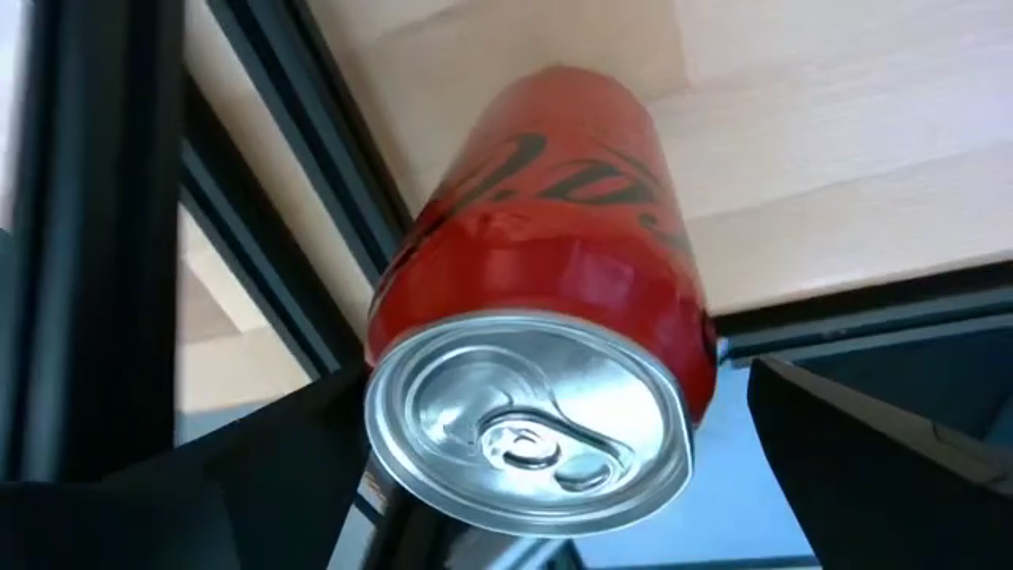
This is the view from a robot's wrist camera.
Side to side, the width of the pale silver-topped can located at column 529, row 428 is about 5 cm.
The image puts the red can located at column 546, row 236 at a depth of 8 cm.
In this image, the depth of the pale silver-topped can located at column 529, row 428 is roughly 9 cm.
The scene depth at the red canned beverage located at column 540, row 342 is 8 cm.
